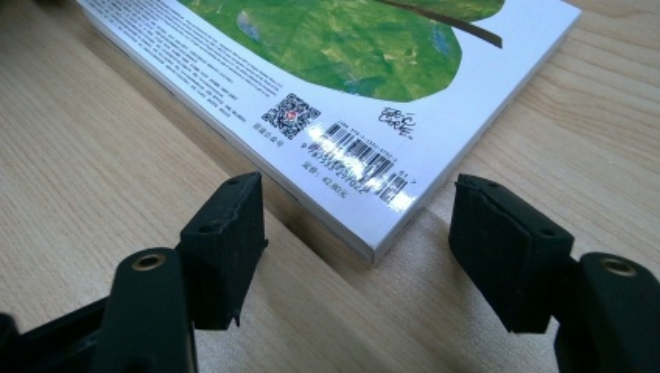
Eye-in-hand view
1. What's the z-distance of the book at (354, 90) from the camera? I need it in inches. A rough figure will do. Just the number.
4
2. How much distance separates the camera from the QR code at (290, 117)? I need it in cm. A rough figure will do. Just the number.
10
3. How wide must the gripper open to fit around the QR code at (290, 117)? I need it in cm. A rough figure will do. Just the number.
1
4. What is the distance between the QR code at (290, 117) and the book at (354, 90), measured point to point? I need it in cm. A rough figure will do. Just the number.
2
